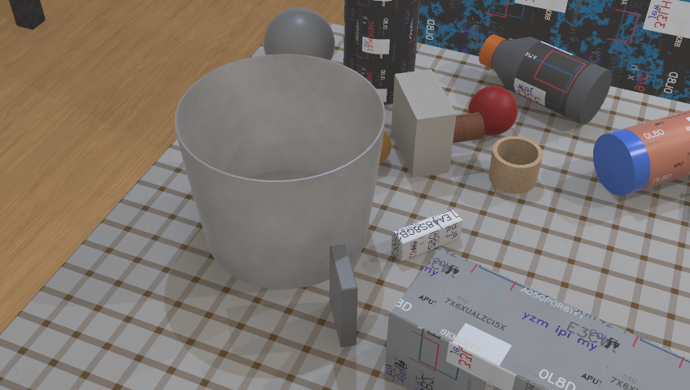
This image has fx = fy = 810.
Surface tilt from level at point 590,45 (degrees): 90
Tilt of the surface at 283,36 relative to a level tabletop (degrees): 50
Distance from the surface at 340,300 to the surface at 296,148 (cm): 18.0
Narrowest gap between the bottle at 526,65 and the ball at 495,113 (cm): 2.5
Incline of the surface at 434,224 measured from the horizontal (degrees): 1
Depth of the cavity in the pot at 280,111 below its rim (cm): 10.6
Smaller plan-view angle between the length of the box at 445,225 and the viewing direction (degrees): 61
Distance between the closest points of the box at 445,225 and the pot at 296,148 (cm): 1.9
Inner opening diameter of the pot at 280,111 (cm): 14.0
